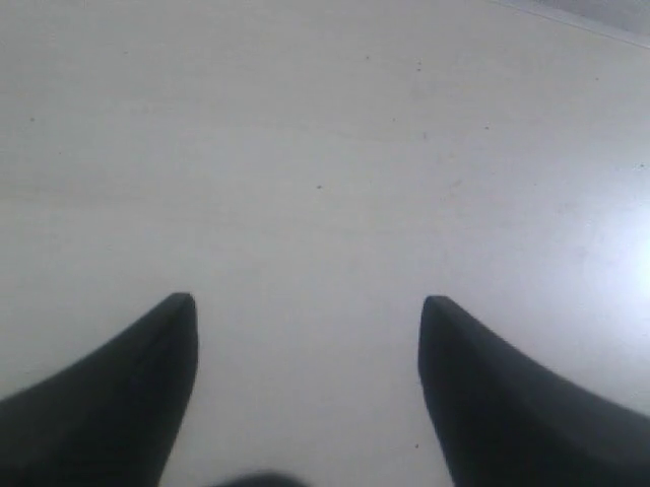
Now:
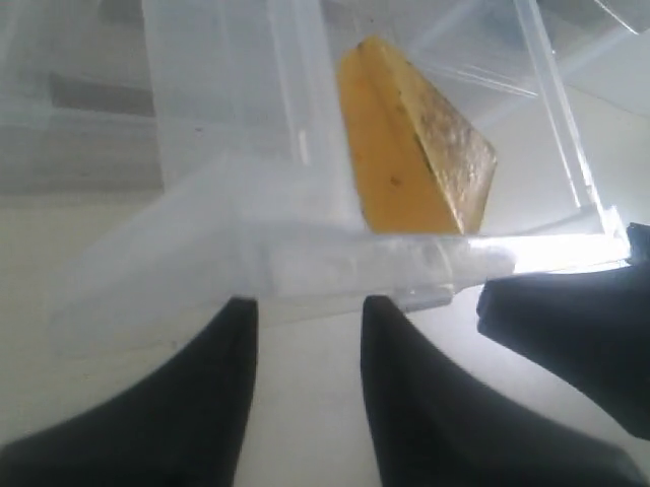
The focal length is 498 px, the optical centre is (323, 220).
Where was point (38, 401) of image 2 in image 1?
[291, 142]
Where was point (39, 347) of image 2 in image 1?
[296, 90]
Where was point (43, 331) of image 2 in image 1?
[301, 75]
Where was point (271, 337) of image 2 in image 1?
[512, 161]
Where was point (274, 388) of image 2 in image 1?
[508, 214]
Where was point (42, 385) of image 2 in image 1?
[296, 127]
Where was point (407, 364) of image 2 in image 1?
on the gripper
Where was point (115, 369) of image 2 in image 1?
[361, 137]
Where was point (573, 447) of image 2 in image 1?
on the gripper
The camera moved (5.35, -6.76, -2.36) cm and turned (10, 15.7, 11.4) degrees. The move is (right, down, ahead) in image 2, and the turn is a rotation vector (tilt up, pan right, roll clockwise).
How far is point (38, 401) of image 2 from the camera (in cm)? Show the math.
Match in image 1: (291, 142)
Lens distortion: small
Without the rotation = (291, 142) rotated by (-10, -15.7, -11.4) degrees = (143, 250)
Disparity in y = 250 − 401 = -151 px
Pixels from centre = 250 − 220 = 30 px
Depth = (focal length × move down − pixels from centre × move ahead) / disparity = (498 × (-6.76) − 30 × (-2.36)) / (-151) = (-3366.48 − (-70.8)) / (-151) = -3295.68 / (-151) = 21.8 cm
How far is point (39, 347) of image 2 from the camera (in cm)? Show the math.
Match in image 1: (296, 90)
Lens distortion: small
Without the rotation = (296, 90) rotated by (-10, -15.7, -11.4) degrees = (139, 197)
Disparity in y = 197 − 347 = -150 px
Pixels from centre = 197 − 220 = -23 px
Depth = (focal length × move down − pixels from centre × move ahead) / disparity = (498 × (-6.76) − (-23) × (-2.36)) / (-150) = (-3366.48 − 54.28) / (-150) = -3420.76 / (-150) = 22.8 cm
